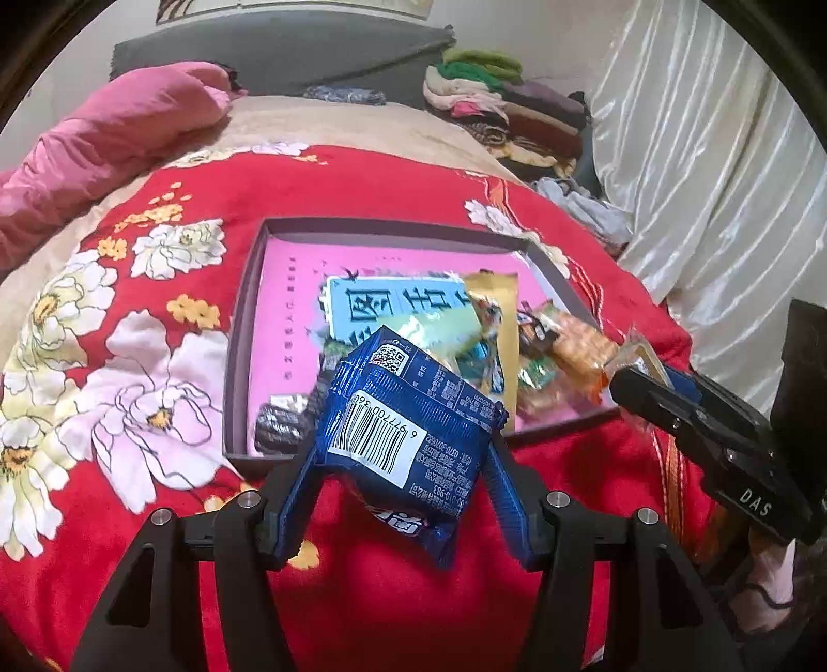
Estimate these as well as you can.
**I'm curious how wide the blue packet at column 403, row 425 is.
[A] 5.7 cm
[B] 11.2 cm
[C] 2.9 cm
[D] 21.8 cm**
[A] 5.7 cm

